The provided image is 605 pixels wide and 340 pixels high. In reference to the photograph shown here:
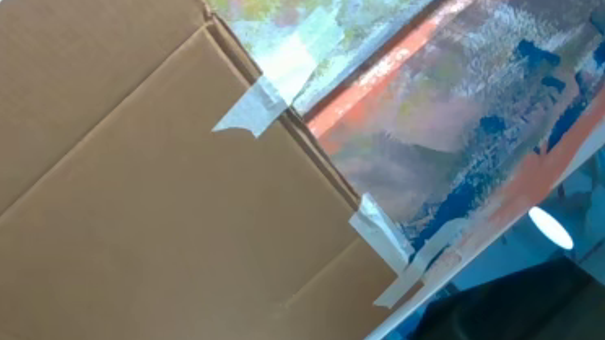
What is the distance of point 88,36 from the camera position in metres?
0.426

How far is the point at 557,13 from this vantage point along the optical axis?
2.280 feet

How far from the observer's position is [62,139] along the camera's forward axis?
456 mm

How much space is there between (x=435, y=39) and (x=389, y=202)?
8.72 inches

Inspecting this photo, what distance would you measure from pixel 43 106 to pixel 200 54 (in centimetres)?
14.2

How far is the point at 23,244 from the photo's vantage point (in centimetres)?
48.6

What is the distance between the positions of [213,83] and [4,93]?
178mm

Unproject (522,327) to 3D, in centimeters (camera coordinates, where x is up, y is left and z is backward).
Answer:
(-31.7, -44.0, -104.8)

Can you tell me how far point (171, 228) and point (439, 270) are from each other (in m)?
0.493

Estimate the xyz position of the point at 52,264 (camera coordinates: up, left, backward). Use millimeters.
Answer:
(-95, 250, -513)

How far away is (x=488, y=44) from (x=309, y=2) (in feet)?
0.870

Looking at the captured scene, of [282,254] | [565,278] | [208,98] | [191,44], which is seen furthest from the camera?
[565,278]

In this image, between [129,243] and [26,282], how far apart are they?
0.347ft

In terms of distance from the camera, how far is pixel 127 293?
0.578 metres

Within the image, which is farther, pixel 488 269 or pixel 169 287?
pixel 488 269

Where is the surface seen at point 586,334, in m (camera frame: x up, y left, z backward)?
(-0.276, -0.474, -0.877)

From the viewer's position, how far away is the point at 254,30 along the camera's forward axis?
502 mm

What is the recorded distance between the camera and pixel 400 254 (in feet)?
2.614

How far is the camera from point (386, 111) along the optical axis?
63.7cm

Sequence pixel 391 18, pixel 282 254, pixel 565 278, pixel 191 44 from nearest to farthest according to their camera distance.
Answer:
pixel 191 44
pixel 391 18
pixel 282 254
pixel 565 278

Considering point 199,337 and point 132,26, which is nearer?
point 132,26

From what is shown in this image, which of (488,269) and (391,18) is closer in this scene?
(391,18)

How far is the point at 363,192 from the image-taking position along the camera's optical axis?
27.16 inches
